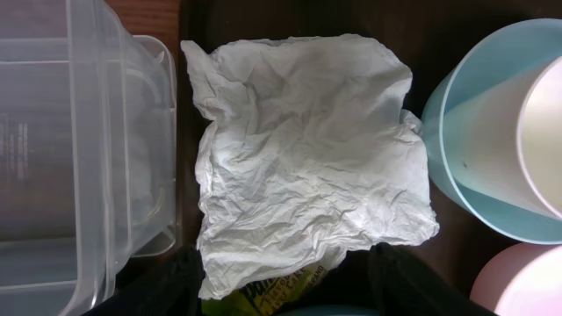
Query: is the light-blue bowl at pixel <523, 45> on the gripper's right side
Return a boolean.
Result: true
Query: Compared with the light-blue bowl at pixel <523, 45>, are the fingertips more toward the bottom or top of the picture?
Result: bottom
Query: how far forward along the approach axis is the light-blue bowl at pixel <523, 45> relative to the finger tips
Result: 4.1 inches
